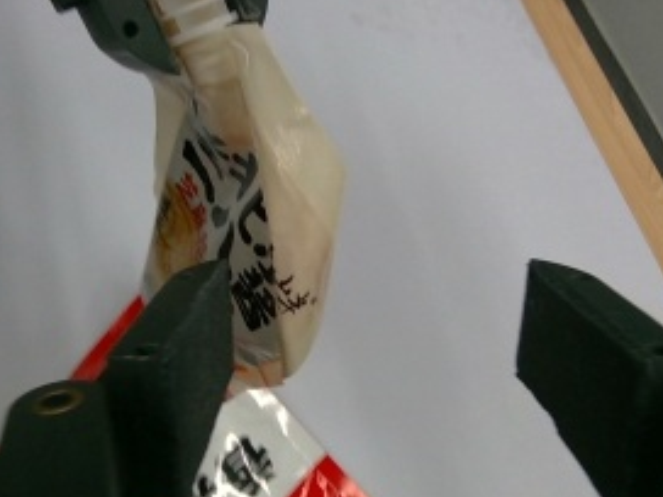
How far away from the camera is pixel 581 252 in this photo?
38.7cm

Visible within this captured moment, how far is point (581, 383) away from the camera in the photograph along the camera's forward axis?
0.264 feet

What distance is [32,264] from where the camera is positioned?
266 millimetres

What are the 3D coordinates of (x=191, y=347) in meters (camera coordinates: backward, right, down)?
(-0.078, -0.021, 0.015)

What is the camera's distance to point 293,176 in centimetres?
10.1

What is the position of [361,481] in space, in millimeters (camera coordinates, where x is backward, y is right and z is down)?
(-270, 16, 121)

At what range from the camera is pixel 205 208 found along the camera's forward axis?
141mm

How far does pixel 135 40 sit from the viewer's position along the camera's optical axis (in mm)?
102

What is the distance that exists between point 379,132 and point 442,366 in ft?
0.550

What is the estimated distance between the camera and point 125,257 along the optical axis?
282mm

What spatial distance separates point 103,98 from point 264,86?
25.7cm

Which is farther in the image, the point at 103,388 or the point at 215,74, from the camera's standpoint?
the point at 215,74

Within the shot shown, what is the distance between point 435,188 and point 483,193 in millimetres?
40

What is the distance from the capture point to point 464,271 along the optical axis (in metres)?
0.348

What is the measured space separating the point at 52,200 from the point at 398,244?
0.202 m

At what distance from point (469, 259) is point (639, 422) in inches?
11.39

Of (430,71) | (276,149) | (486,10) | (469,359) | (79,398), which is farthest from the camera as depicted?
(486,10)

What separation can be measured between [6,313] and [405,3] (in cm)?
37.4

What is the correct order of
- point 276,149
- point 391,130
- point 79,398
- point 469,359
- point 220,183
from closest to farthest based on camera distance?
point 79,398 < point 276,149 < point 220,183 < point 469,359 < point 391,130

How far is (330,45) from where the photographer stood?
39.8cm

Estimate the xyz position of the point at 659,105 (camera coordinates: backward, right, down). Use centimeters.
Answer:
(-141.8, 87.9, -38.2)

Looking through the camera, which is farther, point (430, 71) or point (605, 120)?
point (605, 120)

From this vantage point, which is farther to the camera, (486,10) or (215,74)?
(486,10)
